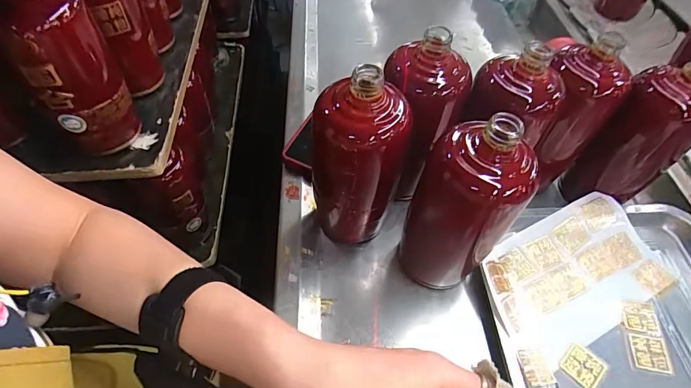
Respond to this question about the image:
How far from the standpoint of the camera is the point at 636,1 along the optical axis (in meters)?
0.724

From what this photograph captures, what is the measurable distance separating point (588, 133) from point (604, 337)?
8.15 inches

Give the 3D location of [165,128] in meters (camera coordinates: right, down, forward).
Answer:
(-0.216, -0.079, 0.482)

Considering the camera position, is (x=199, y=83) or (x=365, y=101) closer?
(x=365, y=101)

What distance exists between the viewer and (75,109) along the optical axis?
0.387 metres

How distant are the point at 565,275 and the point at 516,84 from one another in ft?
0.691

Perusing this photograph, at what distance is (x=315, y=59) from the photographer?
2.077ft

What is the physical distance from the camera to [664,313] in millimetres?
404

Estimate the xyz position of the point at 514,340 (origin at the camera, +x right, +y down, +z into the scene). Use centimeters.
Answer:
(15.5, 13.4, 36.8)

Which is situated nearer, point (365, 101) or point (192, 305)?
point (192, 305)

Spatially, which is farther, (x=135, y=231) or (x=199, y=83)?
(x=199, y=83)

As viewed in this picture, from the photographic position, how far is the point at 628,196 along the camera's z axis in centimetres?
46.7

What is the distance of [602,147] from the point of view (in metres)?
0.471

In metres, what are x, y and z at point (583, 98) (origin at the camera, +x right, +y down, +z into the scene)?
(0.236, -0.094, 0.397)

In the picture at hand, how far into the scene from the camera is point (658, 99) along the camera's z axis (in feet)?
1.333

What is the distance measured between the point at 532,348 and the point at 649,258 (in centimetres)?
18.7

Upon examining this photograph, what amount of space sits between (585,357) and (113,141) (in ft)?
1.714

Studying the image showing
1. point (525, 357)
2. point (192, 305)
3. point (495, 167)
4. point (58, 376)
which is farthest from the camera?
point (525, 357)

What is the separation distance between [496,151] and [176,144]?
16.16 inches

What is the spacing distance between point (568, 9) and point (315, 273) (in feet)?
2.380

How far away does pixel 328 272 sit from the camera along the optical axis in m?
0.407

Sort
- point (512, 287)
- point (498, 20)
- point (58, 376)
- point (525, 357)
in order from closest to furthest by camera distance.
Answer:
point (58, 376), point (525, 357), point (512, 287), point (498, 20)

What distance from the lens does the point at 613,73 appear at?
15.12 inches
